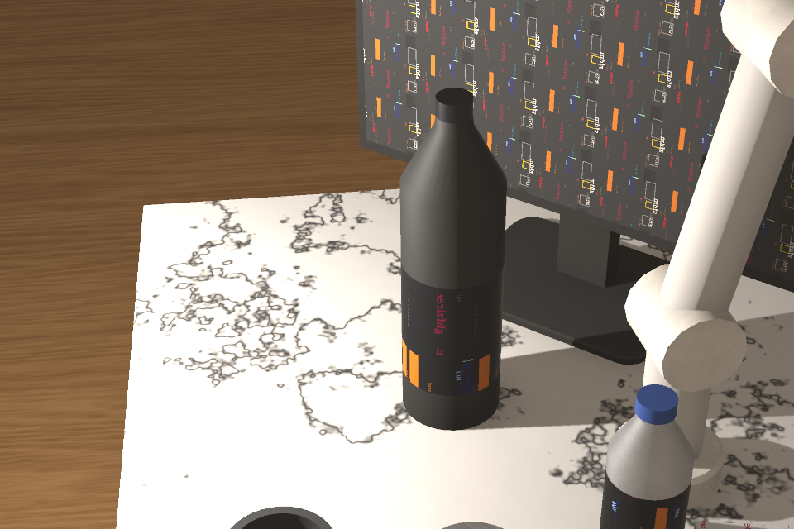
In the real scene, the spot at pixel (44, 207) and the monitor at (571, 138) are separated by 1.59 metres, point to point.
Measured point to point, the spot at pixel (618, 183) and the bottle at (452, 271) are 0.25 metres apart.
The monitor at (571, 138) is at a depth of 1.34 metres.
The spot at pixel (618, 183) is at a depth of 1.34 metres.
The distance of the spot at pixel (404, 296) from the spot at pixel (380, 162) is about 1.62 metres.
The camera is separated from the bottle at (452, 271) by 1.17 metres.
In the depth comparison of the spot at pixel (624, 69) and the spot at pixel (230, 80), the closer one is the spot at pixel (624, 69).
